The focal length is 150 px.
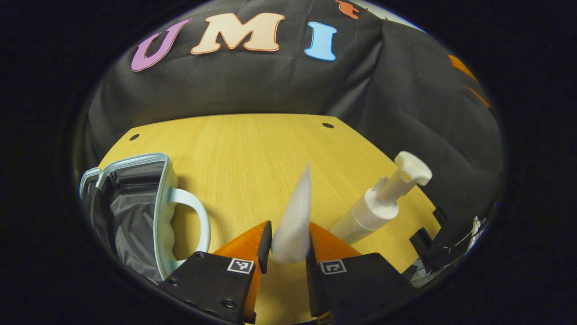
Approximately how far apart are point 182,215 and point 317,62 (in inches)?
29.58

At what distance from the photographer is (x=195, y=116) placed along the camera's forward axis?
0.494 metres

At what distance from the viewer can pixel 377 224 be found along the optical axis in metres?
0.123

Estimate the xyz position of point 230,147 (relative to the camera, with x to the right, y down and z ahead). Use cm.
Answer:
(-15.6, -5.7, 36.8)

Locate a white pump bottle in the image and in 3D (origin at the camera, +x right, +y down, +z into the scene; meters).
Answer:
[376,205], at (0.093, 0.047, 0.126)

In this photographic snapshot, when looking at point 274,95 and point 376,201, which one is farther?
point 274,95

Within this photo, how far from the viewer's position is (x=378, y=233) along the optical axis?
0.695 feet

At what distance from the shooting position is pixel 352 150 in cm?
45.8

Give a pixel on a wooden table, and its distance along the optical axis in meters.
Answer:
(252,148), 0.377 meters

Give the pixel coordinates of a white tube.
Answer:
[295,212]

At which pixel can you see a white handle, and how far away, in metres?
(201, 216), 0.152 metres

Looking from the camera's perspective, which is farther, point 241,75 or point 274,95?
point 274,95

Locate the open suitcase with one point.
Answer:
[130,203]

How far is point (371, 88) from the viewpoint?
63.3 centimetres

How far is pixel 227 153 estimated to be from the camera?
345mm

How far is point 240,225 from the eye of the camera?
202 millimetres

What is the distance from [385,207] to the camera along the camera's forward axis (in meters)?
0.122

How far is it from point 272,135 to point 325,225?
33.8cm

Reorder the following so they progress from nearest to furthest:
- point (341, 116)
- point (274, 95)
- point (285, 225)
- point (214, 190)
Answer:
1. point (285, 225)
2. point (214, 190)
3. point (274, 95)
4. point (341, 116)

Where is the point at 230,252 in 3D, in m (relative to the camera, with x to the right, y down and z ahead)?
(-0.040, 0.068, 0.078)

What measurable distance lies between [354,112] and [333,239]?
0.878m

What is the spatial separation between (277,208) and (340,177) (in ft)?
0.602
